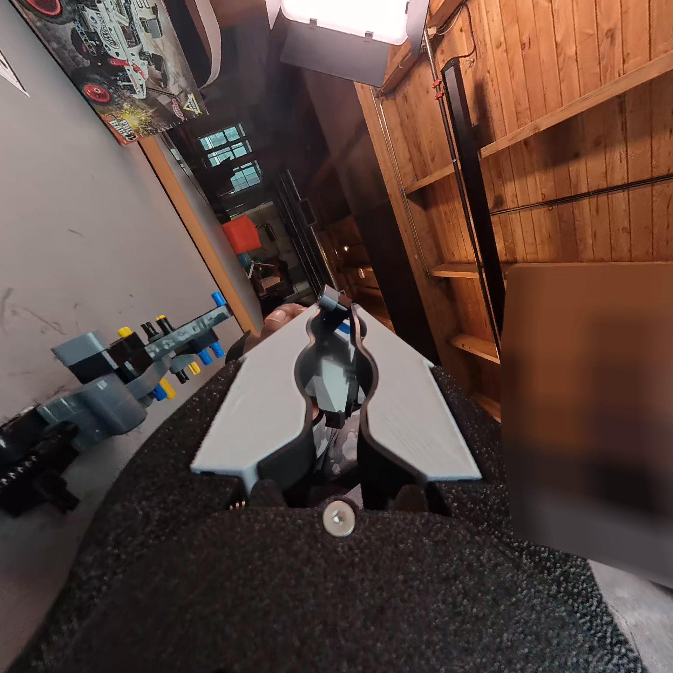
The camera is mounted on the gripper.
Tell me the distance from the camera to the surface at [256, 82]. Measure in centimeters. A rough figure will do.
417

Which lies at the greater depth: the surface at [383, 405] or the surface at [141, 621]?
surface at [383, 405]

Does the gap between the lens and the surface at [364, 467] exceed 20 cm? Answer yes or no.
no

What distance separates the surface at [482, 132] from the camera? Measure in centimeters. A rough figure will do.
287

